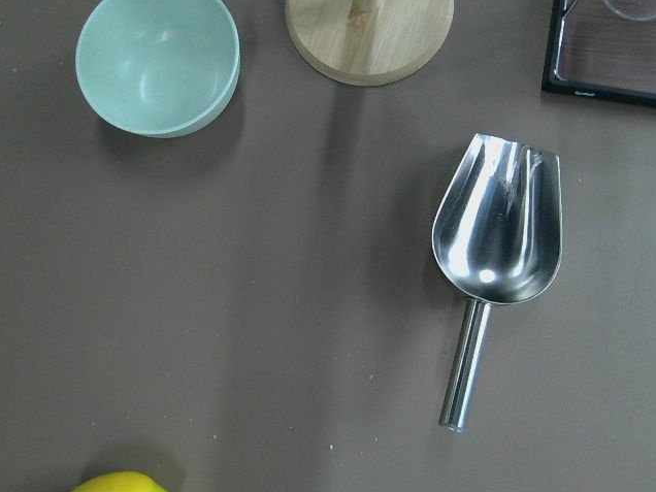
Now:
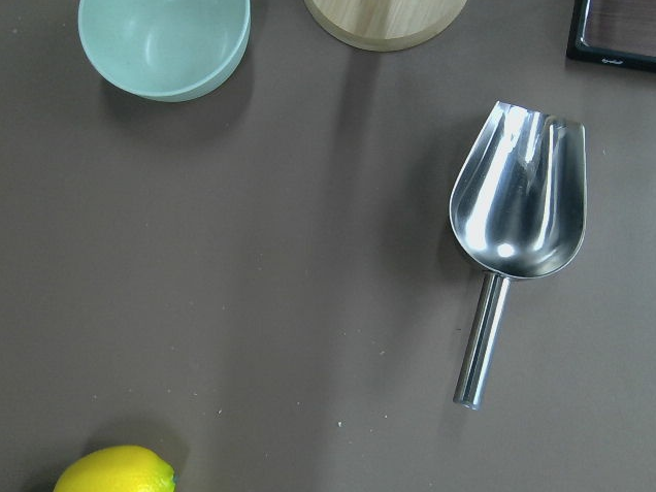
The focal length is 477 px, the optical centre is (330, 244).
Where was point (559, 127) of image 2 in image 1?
[535, 154]
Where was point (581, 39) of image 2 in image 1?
[554, 73]
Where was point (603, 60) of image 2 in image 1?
[576, 92]
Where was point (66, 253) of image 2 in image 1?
[65, 284]
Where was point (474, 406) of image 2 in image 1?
[459, 429]
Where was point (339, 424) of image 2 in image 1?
[331, 447]
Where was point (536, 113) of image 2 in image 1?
[514, 143]
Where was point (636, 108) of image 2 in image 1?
[609, 137]
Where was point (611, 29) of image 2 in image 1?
[583, 63]
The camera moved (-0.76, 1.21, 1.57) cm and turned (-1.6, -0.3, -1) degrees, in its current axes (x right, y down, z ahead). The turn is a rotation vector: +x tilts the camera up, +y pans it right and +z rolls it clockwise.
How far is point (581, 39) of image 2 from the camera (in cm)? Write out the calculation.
Same point in image 1: (554, 73)
Lens distortion: small
Without the rotation = (554, 73) rotated by (1.6, 0.3, 1) degrees = (563, 61)
Parallax in y = 61 - 39 = 22 px
Pixels from centre = 61 - 244 = -183 px
Depth = (focal length · move down - pixels from centre · move ahead) / parallax = (477 · 1.21 - (-183) · 1.57) / 22 = (577.17 - (-287.31)) / 22 = 864.48 / 22 = 39.3 cm
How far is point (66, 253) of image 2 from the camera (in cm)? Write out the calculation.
Same point in image 1: (65, 284)
Lens distortion: small
Without the rotation = (65, 284) rotated by (1.6, 0.3, 1) degrees = (68, 266)
Parallax in y = 266 - 253 = 13 px
Pixels from centre = 266 - 244 = 22 px
Depth = (focal length · move down - pixels from centre · move ahead) / parallax = (477 · 1.21 - 22 · 1.57) / 13 = (577.17 - 34.54) / 13 = 542.63 / 13 = 41.7 cm
